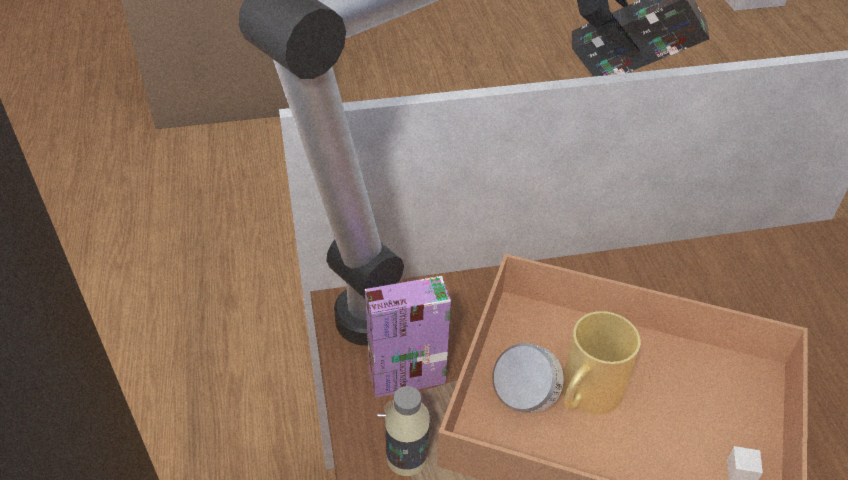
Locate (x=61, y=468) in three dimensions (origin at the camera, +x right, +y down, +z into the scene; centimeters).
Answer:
(-40.9, 25.8, 93.2)

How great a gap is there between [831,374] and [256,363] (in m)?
1.330

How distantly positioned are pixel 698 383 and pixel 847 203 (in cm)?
168.9

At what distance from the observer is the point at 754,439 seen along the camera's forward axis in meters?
1.022

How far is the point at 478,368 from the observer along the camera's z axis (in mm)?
1091

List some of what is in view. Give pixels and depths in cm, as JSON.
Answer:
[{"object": "can", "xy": [527, 378], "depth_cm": 101.6}, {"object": "box", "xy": [647, 31], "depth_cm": 120.6}]

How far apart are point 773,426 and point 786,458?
56mm

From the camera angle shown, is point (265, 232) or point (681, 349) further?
point (265, 232)

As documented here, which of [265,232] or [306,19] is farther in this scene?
[265,232]

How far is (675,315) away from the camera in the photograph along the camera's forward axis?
3.641ft

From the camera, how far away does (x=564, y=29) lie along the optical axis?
3.148 metres

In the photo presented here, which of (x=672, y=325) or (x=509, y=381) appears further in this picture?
(x=672, y=325)

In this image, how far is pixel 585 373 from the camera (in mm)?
978

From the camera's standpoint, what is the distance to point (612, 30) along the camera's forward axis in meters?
1.112

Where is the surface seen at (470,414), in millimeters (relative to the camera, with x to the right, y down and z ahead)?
(59, 220, 1041)

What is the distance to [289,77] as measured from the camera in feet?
2.575

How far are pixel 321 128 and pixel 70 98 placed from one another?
7.394 ft

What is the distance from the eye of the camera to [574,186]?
135.7 cm
